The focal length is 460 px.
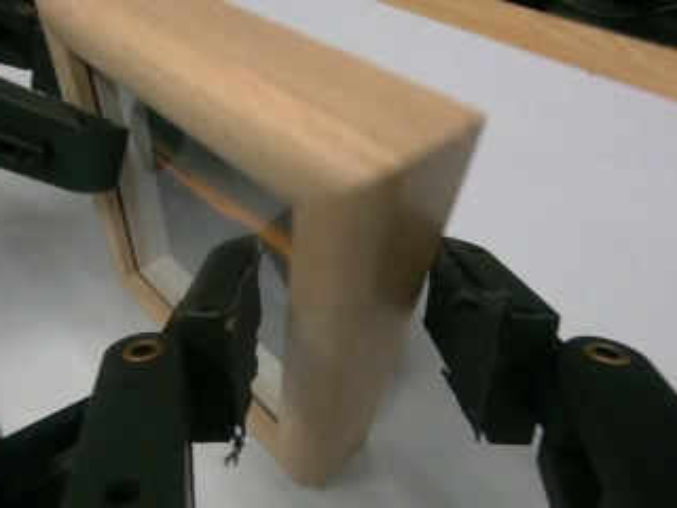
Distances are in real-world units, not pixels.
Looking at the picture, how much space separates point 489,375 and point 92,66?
12.9cm

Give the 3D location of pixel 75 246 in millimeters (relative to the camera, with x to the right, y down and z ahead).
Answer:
(-129, -4, 214)

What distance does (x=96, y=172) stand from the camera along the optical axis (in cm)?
12.8

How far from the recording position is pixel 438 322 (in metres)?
0.096

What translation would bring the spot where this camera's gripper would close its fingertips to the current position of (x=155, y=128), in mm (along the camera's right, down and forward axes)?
(-49, -41, 10)

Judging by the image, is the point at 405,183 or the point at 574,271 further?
the point at 574,271

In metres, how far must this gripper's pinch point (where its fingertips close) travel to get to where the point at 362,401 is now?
0.030

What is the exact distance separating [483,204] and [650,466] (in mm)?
184

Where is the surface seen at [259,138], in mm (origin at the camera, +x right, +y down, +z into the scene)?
(-12, -17, 67)

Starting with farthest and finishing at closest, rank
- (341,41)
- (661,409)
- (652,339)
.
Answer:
1. (341,41)
2. (652,339)
3. (661,409)

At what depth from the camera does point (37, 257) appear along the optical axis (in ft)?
0.689

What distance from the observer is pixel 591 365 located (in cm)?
6.8

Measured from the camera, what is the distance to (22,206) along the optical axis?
232mm

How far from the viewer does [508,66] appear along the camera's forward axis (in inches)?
11.81

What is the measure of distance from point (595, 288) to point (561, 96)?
13.7 cm

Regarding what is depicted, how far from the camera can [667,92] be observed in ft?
1.025

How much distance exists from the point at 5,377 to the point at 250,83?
174mm

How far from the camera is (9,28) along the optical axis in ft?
0.476

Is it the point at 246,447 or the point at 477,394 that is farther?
the point at 246,447

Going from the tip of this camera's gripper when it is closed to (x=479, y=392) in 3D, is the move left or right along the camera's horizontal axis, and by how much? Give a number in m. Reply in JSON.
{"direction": "right", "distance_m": 0.025}

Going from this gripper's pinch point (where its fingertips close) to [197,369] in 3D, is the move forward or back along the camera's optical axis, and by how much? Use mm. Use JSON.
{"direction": "back", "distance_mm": 42}

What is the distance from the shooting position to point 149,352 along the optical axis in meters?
0.068

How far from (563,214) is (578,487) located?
0.583 ft

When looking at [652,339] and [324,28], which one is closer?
[652,339]

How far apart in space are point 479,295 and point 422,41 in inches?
11.38

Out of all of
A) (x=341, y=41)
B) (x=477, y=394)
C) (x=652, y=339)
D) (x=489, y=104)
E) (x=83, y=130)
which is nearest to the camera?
(x=477, y=394)

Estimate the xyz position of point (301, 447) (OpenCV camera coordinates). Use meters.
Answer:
(-0.011, 0.056, 0.132)
